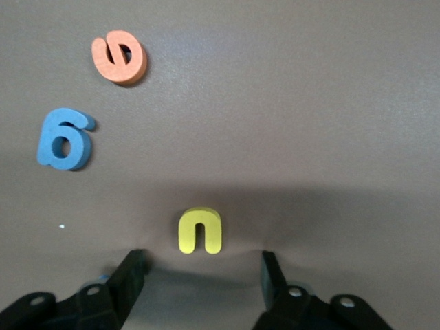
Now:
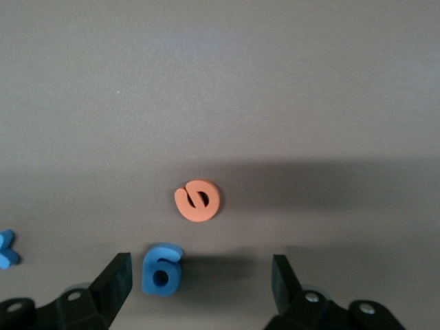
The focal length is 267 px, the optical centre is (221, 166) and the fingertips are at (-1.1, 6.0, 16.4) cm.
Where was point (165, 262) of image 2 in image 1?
[69, 127]
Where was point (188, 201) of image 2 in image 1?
[107, 55]
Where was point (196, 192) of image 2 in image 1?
[118, 44]
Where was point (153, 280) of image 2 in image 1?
[52, 148]
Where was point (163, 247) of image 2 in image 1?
[69, 108]
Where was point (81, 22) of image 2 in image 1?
out of view
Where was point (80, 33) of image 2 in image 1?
out of view
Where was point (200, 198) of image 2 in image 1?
[120, 51]
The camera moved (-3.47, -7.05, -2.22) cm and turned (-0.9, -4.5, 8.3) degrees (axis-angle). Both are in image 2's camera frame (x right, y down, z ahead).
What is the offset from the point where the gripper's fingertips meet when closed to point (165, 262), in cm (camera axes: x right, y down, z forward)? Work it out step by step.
Same point in image 1: (69, 127)
Lens distortion: small
With the camera's turn undone = (69, 127) rotated by (0.9, 4.5, -8.3) degrees = (91, 144)
Disparity in y = 144 - 262 = -118 px
Pixels from centre = 144 - 166 = -22 px
Depth = (focal length * move down - pixels from centre * move ahead) / disparity = (267 * (-7.05) - (-22) * (-2.22)) / (-118) = (-1882.35 - 48.84) / (-118) = -1931.19 / (-118) = 16.4 cm
Right of the camera = (x - centre x) * depth / focal length = (165 - 221) * 16.4 / 267 = -3.4 cm
Down from the camera = (y - centre y) * depth / focal length = (262 - 166) * 16.4 / 267 = 5.9 cm
Offset = (right, down, depth) - fingertips = (-3.4, 5.9, 16.4) - (-1.1, 6.0, 16.4) = (-2.3, -0.1, 0.0) cm
Is that point where the fingertips would close? maybe
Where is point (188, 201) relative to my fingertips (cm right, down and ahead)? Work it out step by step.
Same point in image 1: (107, 55)
Lens distortion: small
With the camera's turn undone = (107, 55) rotated by (0.9, 4.5, -8.3) degrees = (116, 69)
Disparity in y = 69 - 201 = -132 px
Pixels from centre = 69 - 166 = -97 px
Depth = (focal length * move down - pixels from centre * move ahead) / disparity = (267 * (-7.05) - (-97) * (-2.22)) / (-132) = (-1882.35 - 215.34) / (-132) = -2097.69 / (-132) = 15.9 cm
Right of the camera = (x - centre x) * depth / focal length = (188 - 221) * 15.9 / 267 = -2.0 cm
Down from the camera = (y - centre y) * depth / focal length = (201 - 166) * 15.9 / 267 = 2.1 cm
Offset = (right, down, depth) - fingertips = (-2.0, 2.1, 15.9) - (-1.1, 6.0, 16.4) = (-0.9, -3.9, -0.5) cm
Is that point where the fingertips would close? no
